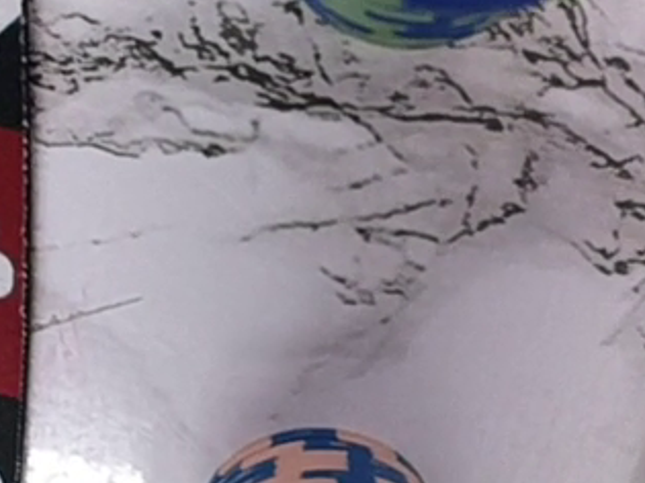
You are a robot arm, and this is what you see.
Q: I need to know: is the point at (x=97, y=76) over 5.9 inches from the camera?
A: No
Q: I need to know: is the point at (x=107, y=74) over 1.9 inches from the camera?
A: Yes
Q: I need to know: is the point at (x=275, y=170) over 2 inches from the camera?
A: Yes
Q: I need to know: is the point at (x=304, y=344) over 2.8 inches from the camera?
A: Yes
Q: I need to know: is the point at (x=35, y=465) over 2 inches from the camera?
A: Yes
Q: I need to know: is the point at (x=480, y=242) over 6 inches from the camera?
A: No
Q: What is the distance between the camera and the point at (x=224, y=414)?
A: About 4.3 inches from the camera.
